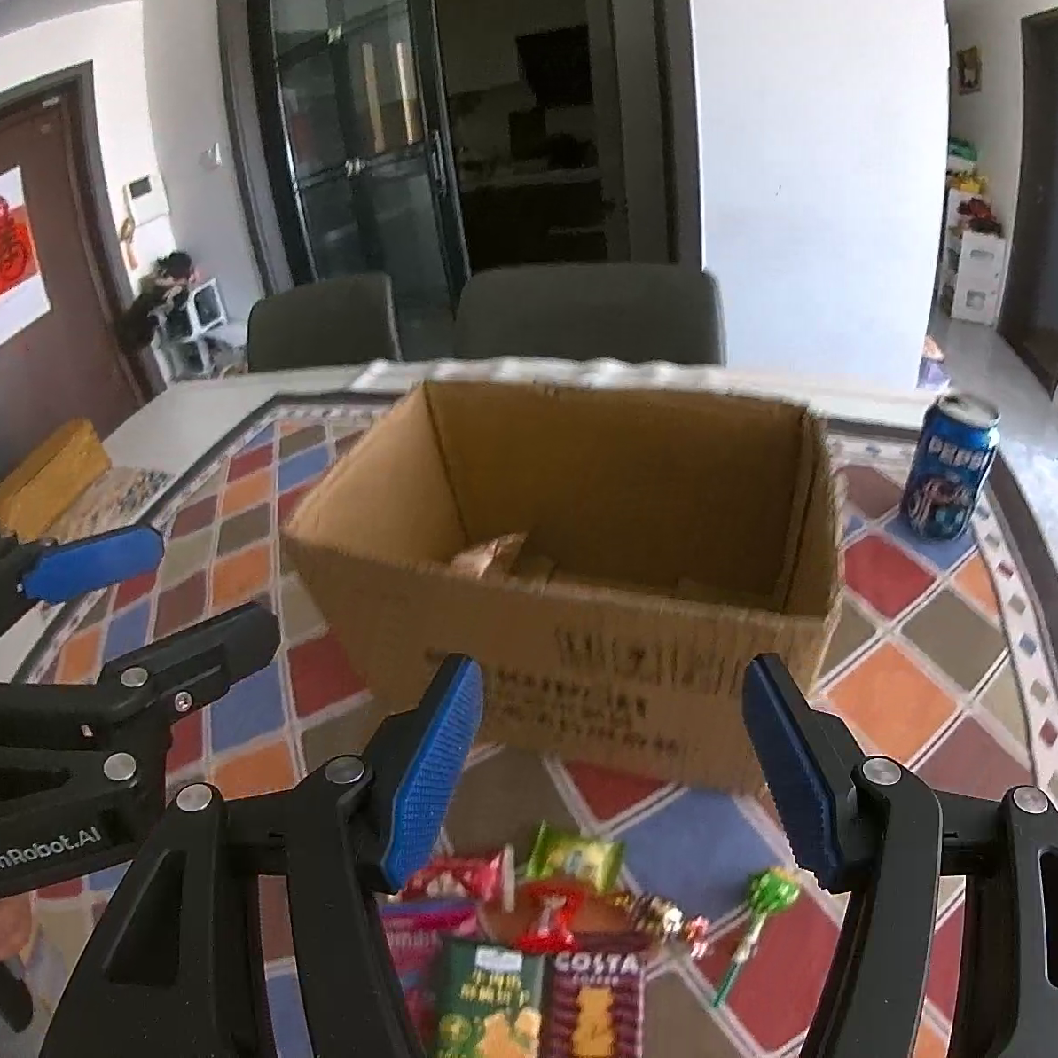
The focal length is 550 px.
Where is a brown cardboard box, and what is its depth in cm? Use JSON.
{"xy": [675, 523], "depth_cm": 32.5}
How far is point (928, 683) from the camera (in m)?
0.286
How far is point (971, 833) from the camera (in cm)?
6.1
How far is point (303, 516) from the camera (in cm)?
22.0
